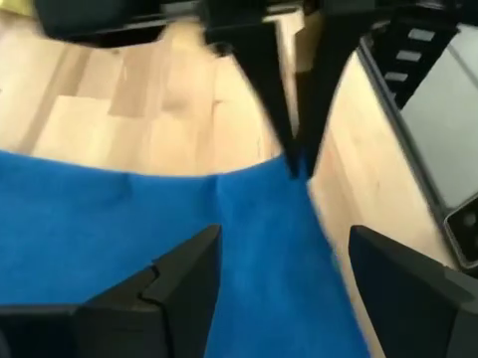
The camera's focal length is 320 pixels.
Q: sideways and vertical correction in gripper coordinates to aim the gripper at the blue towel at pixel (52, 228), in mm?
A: 141 left / 41 down
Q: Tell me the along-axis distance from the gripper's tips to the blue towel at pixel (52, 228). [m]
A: 0.084
